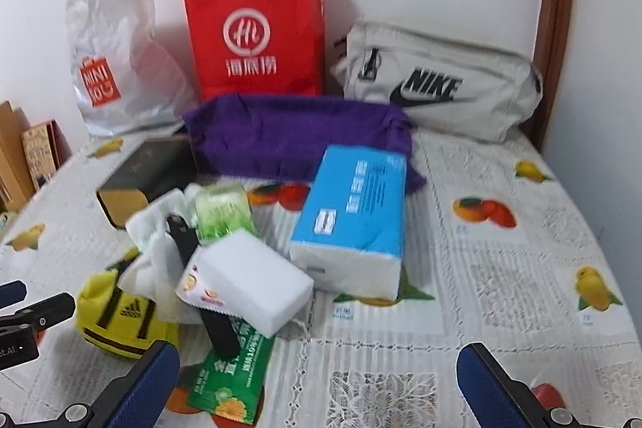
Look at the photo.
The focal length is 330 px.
(1) With zero at the image's left edge, would a horizontal ruler reading at the green packet seen at 227,388 exceed one at the blue tissue pack seen at 348,232?
(A) no
(B) yes
Solution: (A) no
(2) Split the photo with one vertical cut so the blue tissue pack seen at 348,232 and the yellow pouch seen at 117,321 land in different parts: is the blue tissue pack seen at 348,232 in the right or left part?
(A) right
(B) left
Solution: (A) right
(3) Scanning the photo from right to left, which object comes up first: the yellow pouch seen at 117,321 or the white sponge block seen at 256,282?
(A) the yellow pouch
(B) the white sponge block
Solution: (B) the white sponge block
(4) If you read the image row by row starting at the top edge, which of the green packet seen at 227,388 or the blue tissue pack seen at 348,232 comes up first?
(A) the green packet
(B) the blue tissue pack
Solution: (B) the blue tissue pack
